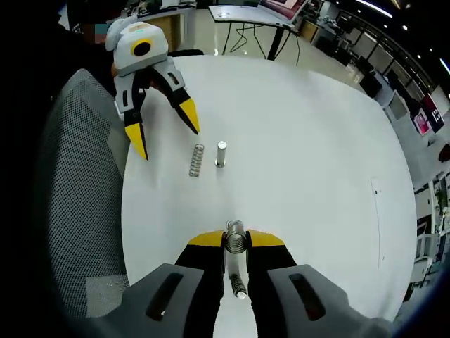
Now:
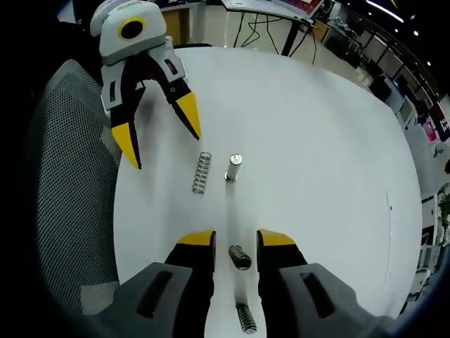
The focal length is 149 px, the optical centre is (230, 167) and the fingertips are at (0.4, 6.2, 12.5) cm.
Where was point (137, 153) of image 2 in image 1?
[145, 148]
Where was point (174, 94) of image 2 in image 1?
[177, 100]
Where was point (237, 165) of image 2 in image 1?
[223, 150]
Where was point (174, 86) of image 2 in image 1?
[177, 94]
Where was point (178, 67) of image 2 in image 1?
[179, 78]
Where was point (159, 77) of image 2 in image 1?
[164, 86]
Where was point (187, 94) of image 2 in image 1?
[187, 100]
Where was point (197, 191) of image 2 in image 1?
[193, 174]
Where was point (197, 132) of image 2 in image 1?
[196, 129]
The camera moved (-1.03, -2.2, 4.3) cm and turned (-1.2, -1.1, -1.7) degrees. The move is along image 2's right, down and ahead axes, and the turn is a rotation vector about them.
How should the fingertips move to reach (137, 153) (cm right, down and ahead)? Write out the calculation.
Match in image 1: (145, 148)
Lens distortion: too large to triangulate
Depth by eye ≈ 13.2 cm
Right of the camera ≈ -9.6 cm
Down from the camera ≈ -1.4 cm
Offset = (right, down, depth) − fingertips = (-9.6, -1.4, 13.2) − (0.4, 6.2, 12.5) = (-10.0, -7.6, 0.7) cm
Would closing now pinch that exact spot? no
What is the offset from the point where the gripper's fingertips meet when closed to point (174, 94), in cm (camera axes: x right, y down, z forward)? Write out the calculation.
Match in image 1: (177, 100)
Lens distortion: too large to triangulate
Depth by eye ≈ 13.3 cm
Right of the camera ≈ -5.8 cm
Down from the camera ≈ -7.6 cm
Offset = (right, down, depth) − fingertips = (-5.8, -7.6, 13.3) − (0.4, 6.2, 12.5) = (-6.2, -13.8, 0.8) cm
Would closing now pinch that exact spot? no
